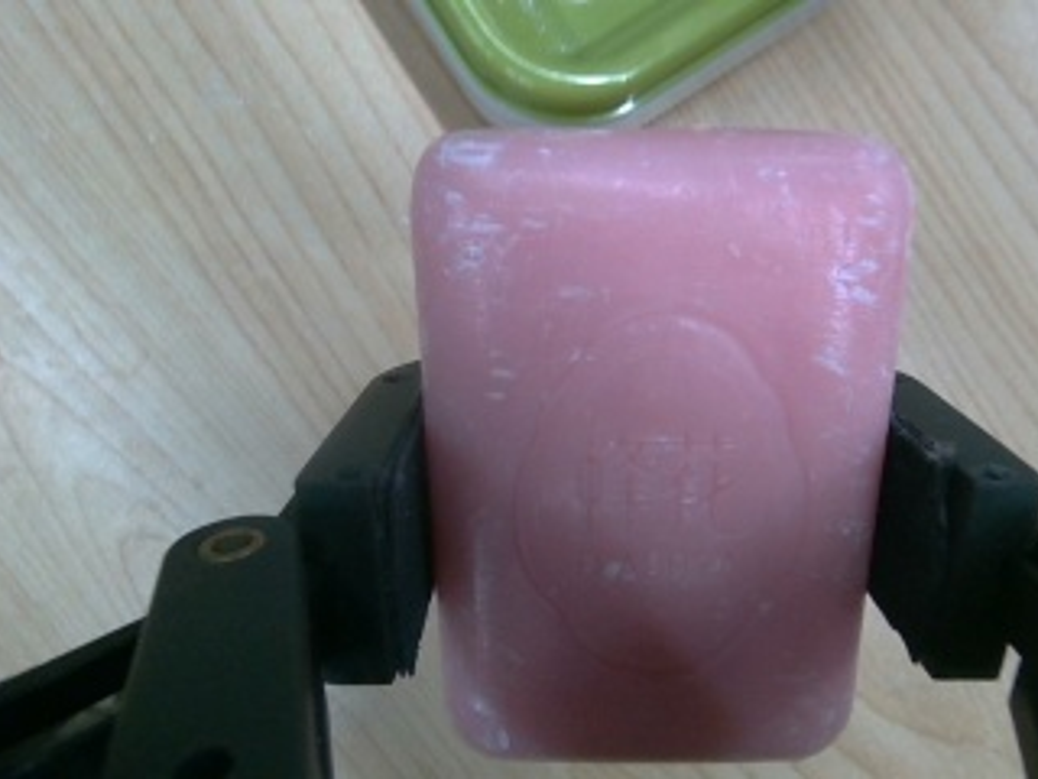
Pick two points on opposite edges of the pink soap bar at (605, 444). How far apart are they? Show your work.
Physical span: about 4.9 cm
Endpoints: (429, 444), (883, 444)
Apparent span = 883 - 429 = 454 px
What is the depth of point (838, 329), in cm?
7.0
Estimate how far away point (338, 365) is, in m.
0.145
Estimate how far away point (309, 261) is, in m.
0.143
